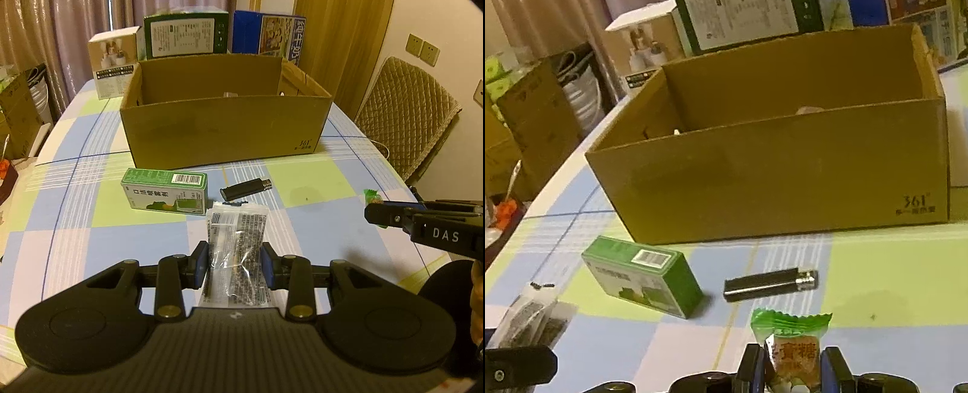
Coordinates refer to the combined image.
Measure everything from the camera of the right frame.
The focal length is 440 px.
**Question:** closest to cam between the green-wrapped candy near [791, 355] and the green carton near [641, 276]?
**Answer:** the green-wrapped candy

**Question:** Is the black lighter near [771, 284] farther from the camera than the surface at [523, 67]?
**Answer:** nope

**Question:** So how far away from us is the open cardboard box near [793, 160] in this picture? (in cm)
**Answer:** 37.3 cm

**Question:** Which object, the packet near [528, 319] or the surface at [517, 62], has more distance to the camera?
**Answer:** the surface at [517, 62]

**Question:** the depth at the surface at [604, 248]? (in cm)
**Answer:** 41.6 cm

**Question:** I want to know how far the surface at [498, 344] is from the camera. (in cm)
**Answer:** 20.0 cm

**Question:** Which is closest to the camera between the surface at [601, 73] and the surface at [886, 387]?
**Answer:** the surface at [886, 387]

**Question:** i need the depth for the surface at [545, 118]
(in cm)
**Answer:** 145.4 cm

